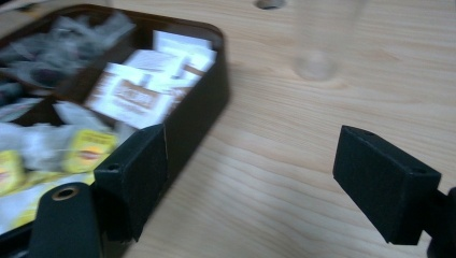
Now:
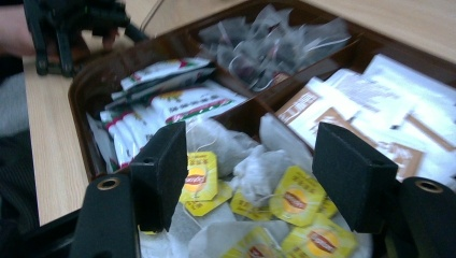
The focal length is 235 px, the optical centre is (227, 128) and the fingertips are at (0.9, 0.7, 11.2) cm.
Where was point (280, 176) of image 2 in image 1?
[68, 142]
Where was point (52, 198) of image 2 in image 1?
out of view
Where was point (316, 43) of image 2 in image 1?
[111, 36]
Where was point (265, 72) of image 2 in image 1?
[69, 72]
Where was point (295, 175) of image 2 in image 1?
[83, 136]
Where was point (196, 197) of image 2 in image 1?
[3, 190]
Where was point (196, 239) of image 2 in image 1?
out of view
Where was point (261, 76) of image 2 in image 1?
[68, 76]
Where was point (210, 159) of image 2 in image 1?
[11, 156]
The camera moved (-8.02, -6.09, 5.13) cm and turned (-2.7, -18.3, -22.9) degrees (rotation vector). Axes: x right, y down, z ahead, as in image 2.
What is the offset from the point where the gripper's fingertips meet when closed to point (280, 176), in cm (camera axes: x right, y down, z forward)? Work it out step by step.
In image 1: (68, 142)
Lens distortion: small
Without the rotation = (68, 142) rotated by (2.7, 18.3, 22.9) degrees = (167, 89)
Disparity in x = 167 - 280 = -113 px
Pixels from centre = 167 - 227 = -60 px
Depth = (focal length * move right - pixels from centre * move ahead) / disparity = (235 * (-8.02) - (-60) * 5.13) / (-113) = (-1884.7 - (-307.8)) / (-113) = -1576.9 / (-113) = 14.0 cm
Right of the camera = (x - centre x) * depth / focal length = (280 - 227) * 14.0 / 235 = 3.2 cm
Down from the camera = (y - centre y) * depth / focal length = (176 - 128) * 14.0 / 235 = 2.9 cm
From the fingertips = (right, down, depth) - fingertips = (3.2, 2.9, 14.0) - (0.9, 0.7, 11.2) = (2.3, 2.2, 2.8) cm
Between the fingers? no
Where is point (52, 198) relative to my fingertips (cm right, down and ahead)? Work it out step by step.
In image 1: out of view, so can't triangulate
Estimated depth ~ 20.5 cm
Right of the camera ~ -15.5 cm
Down from the camera ~ 6.2 cm
From the fingertips = (right, down, depth) - fingertips = (-15.5, 6.2, 20.5) - (0.9, 0.7, 11.2) = (-16.4, 5.5, 9.3) cm
Between the fingers? no
